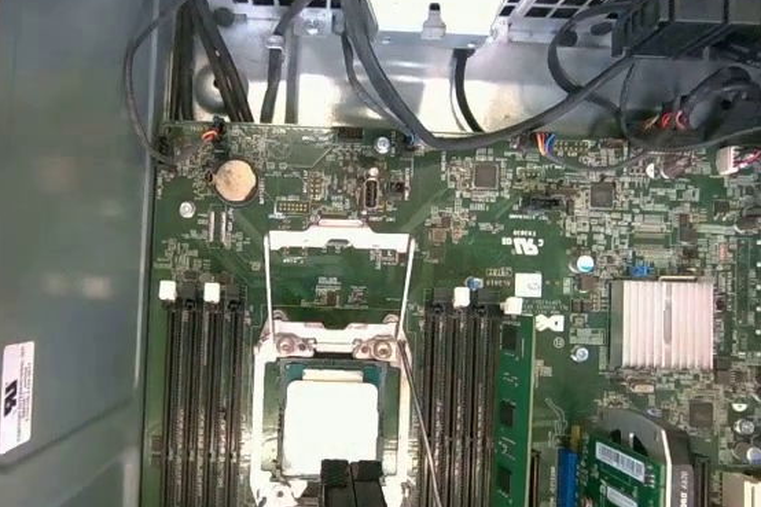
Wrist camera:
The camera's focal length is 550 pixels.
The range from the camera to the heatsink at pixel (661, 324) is 25.6 cm.
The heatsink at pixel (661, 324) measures 4.7 cm across.
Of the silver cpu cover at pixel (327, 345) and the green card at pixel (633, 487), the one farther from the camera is the silver cpu cover.
